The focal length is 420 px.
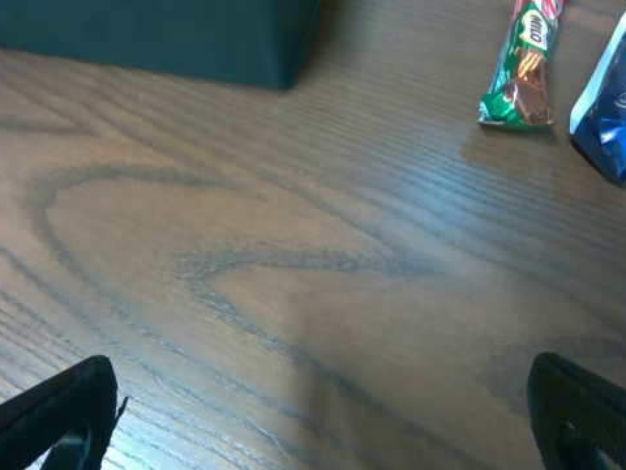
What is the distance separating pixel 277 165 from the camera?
215 millimetres

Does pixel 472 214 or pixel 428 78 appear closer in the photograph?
pixel 472 214

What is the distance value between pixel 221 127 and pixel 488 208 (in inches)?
5.60

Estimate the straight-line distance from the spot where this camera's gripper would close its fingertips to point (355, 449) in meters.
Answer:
0.080

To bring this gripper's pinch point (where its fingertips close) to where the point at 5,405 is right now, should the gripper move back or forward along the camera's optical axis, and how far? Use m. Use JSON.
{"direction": "back", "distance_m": 0.025}

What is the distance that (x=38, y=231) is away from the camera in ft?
0.674

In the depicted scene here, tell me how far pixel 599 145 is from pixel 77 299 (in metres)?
0.246

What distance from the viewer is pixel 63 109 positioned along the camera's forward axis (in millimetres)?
239

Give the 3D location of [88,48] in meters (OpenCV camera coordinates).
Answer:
(-0.130, -0.107, 0.243)

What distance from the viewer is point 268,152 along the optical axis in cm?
21.9

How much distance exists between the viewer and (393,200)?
0.202 metres

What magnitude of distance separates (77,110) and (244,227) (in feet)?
0.415

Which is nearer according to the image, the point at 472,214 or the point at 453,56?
the point at 472,214

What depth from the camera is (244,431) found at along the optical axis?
6.41 inches

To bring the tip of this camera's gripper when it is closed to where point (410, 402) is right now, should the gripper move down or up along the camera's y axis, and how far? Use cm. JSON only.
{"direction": "down", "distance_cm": 3.1}

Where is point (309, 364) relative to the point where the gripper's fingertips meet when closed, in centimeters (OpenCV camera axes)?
(-0.2, 1.8, 7.7)

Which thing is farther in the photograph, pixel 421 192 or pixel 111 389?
pixel 421 192

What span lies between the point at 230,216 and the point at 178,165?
0.139 feet

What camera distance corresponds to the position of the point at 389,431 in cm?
16.0

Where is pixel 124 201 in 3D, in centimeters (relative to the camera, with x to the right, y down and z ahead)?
(-9.4, -1.7, 21.0)

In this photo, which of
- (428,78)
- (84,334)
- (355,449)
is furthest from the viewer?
(428,78)

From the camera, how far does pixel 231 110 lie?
9.14 inches

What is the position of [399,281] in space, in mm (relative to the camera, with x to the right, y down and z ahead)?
(38, 20, 185)

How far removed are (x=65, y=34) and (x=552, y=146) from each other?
0.269 meters

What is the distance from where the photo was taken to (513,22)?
0.219m

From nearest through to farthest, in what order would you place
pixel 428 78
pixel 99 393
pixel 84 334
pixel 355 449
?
pixel 99 393 < pixel 355 449 < pixel 84 334 < pixel 428 78

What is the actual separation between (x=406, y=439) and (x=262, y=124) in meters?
0.164
